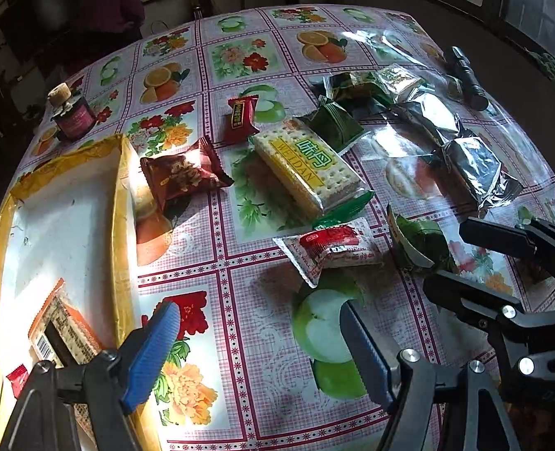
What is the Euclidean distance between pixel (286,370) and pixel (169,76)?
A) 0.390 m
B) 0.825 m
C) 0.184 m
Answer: A) 0.390 m
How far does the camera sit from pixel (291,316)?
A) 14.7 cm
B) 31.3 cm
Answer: A) 14.7 cm
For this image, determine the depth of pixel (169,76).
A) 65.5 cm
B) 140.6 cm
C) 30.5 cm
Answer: C) 30.5 cm
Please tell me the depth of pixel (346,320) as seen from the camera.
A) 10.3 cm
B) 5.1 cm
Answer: A) 10.3 cm
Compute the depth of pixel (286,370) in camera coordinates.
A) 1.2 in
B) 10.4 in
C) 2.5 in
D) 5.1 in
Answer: D) 5.1 in
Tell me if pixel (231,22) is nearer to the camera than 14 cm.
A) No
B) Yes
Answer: A) No
